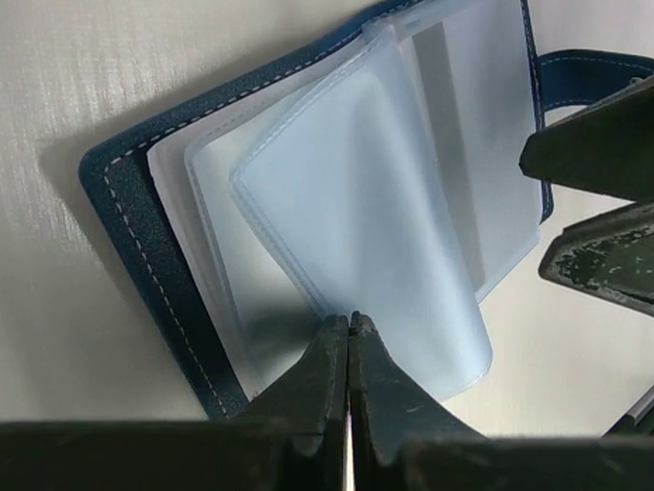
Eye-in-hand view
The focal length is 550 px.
distance camera to the point at x=421, y=297 = 16.4 cm.
closer to camera (the point at x=104, y=83 vs the point at x=280, y=362) = The point at x=104, y=83.
the point at x=134, y=17 range from camera = 10.8 cm.
the point at x=495, y=90 range from camera = 17.9 cm.
depth reading for the point at x=58, y=47 = 10.0 cm.
distance from camera to the point at x=75, y=405 = 11.5 cm.
